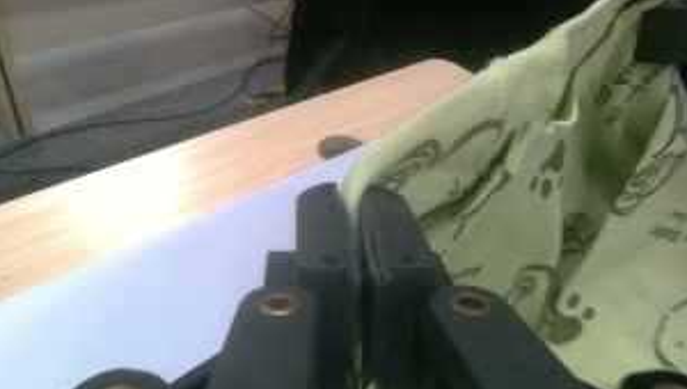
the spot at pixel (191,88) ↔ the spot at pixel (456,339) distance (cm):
169.3
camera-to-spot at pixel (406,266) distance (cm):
7.8
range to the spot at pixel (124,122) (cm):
143.7
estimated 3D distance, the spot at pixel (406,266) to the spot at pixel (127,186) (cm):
34.0
